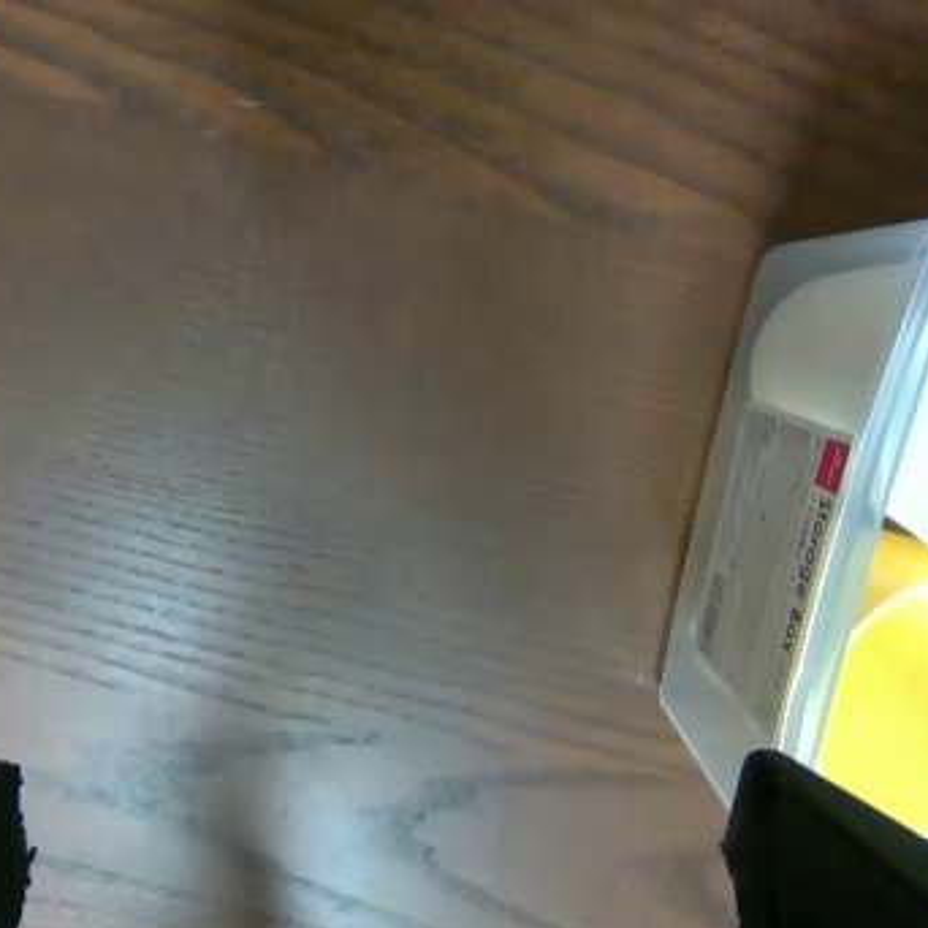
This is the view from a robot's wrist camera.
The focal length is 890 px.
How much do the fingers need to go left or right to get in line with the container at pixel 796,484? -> 11.4 cm right
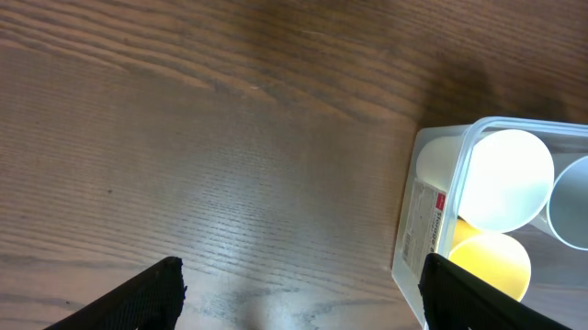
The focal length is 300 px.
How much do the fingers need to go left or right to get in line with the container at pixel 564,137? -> 20.6 cm right
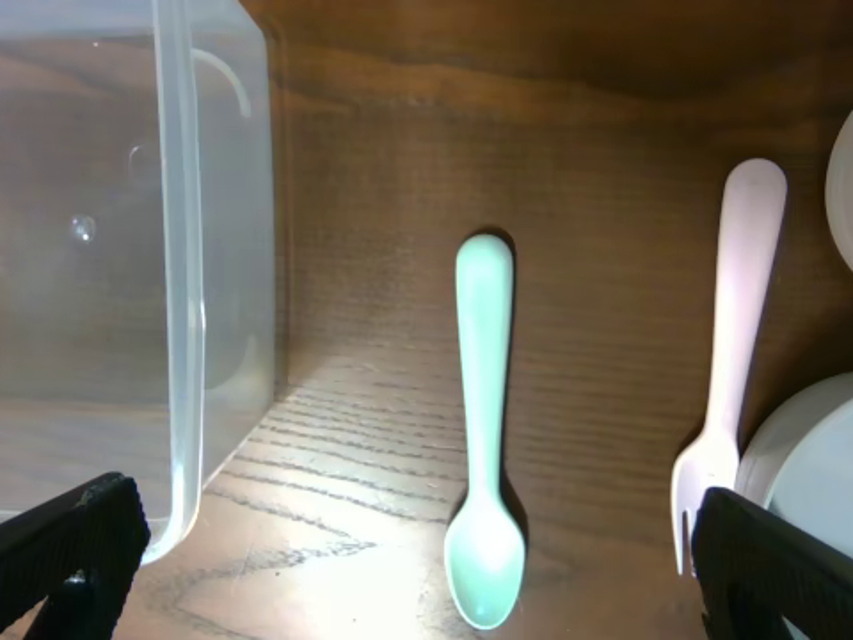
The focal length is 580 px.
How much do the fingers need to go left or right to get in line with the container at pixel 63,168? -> 15.1 cm left
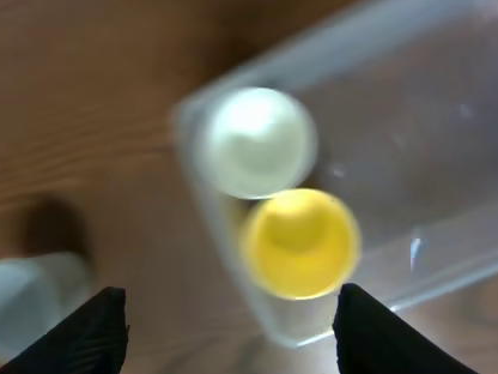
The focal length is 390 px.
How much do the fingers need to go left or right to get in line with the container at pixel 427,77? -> 18.3 cm right
